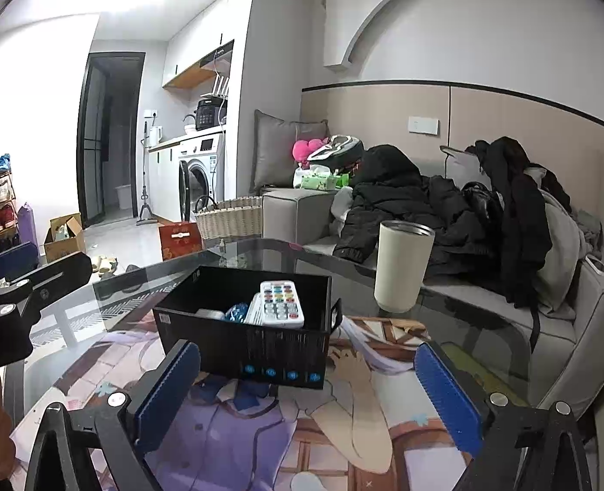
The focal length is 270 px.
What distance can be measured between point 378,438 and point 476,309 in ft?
1.124

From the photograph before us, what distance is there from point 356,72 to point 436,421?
6.007 ft

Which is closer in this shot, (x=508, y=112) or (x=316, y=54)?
(x=508, y=112)

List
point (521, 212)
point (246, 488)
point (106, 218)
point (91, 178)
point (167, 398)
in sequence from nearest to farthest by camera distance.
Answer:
1. point (167, 398)
2. point (246, 488)
3. point (521, 212)
4. point (91, 178)
5. point (106, 218)

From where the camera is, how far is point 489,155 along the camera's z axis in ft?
2.520

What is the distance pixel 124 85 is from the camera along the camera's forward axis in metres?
2.294

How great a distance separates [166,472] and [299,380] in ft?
0.507

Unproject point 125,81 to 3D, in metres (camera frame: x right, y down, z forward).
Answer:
(-2.184, -2.117, 2.277)

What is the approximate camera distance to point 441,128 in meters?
1.179

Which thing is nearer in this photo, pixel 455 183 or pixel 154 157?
pixel 455 183

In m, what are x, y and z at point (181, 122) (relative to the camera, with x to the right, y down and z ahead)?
(-1.519, -1.593, 2.857)

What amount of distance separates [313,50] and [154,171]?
2077 millimetres

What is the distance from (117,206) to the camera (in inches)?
117.99

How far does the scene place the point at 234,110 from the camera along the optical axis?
1.416m

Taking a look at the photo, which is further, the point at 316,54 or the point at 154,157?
the point at 154,157

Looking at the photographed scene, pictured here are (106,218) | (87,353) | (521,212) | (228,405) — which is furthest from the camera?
(106,218)

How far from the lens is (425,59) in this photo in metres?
1.138

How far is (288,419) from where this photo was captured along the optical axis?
0.651 feet

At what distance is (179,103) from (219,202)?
2.309 m

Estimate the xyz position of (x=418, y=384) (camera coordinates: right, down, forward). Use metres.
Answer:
(0.127, 0.147, 0.238)

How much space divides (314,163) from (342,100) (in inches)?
23.25

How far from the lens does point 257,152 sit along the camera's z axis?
5.031ft

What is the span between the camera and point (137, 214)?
278.0 centimetres
